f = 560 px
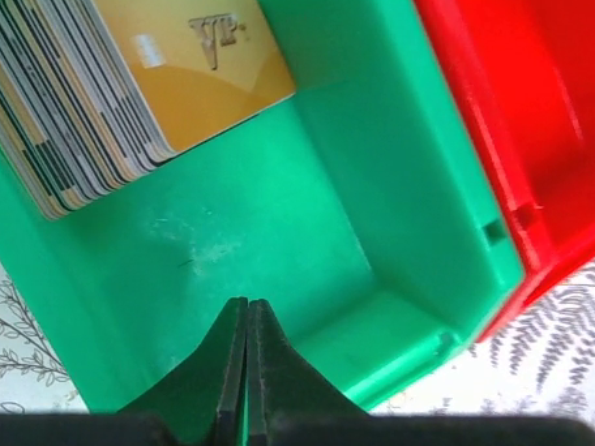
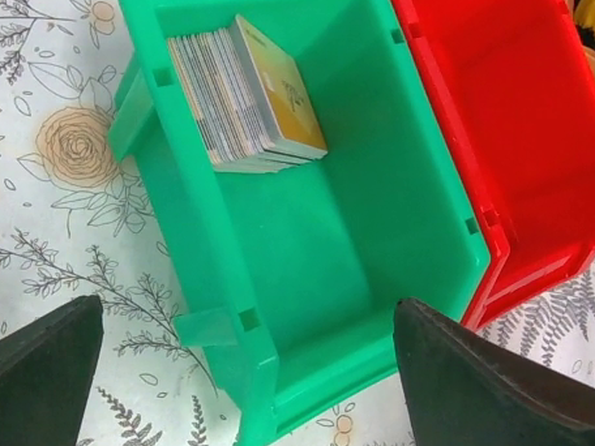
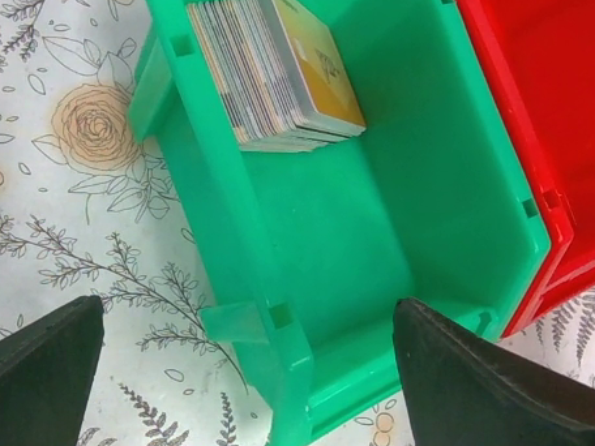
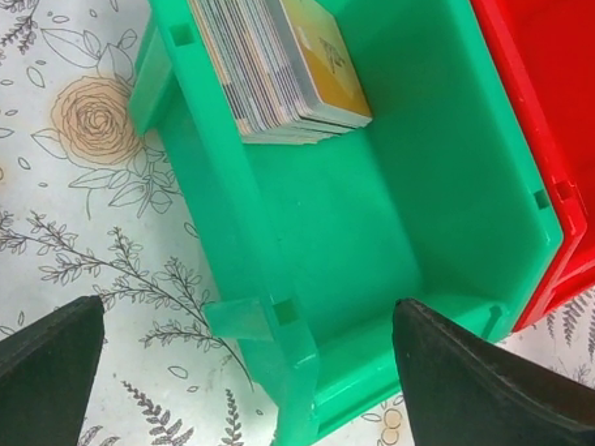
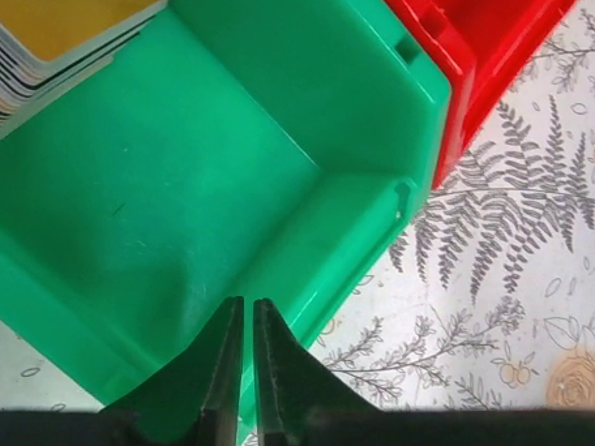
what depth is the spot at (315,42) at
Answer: 16.7 centimetres, roughly.
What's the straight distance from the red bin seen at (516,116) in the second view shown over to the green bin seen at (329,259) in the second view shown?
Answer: Approximately 14.7 centimetres.
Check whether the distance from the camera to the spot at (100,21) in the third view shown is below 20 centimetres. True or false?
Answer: False.
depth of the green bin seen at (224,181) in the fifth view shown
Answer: I'd say 21.1 centimetres.
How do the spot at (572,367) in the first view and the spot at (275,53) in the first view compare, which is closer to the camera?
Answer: I'd say the spot at (275,53) in the first view.
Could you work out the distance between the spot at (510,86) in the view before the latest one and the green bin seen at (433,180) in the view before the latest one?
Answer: Estimated: 5.1 centimetres.
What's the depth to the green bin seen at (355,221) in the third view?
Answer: Its depth is about 27.8 centimetres.
